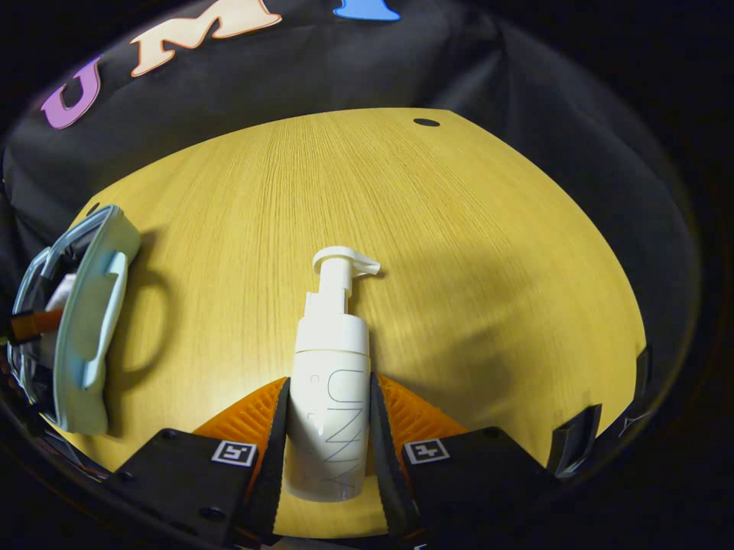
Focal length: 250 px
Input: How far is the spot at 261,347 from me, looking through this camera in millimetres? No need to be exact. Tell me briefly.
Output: The spot at 261,347 sits about 148 mm away.
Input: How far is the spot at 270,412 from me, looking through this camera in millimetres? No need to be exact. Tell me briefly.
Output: The spot at 270,412 sits about 90 mm away.
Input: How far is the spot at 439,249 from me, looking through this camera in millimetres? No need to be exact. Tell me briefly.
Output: The spot at 439,249 sits about 203 mm away.
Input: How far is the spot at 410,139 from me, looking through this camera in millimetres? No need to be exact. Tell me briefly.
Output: The spot at 410,139 sits about 331 mm away.
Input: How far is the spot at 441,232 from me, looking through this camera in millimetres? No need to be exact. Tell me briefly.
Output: The spot at 441,232 sits about 213 mm away.
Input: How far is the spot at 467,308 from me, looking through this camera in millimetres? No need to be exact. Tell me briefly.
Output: The spot at 467,308 sits about 172 mm away.
